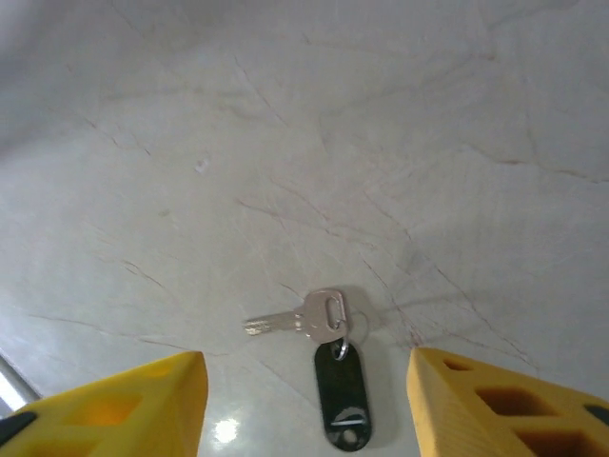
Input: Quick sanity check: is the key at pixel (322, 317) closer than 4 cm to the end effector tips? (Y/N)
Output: N
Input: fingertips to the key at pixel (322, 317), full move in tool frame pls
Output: right by 0.9 cm; down by 4.5 cm; forward by 7.5 cm
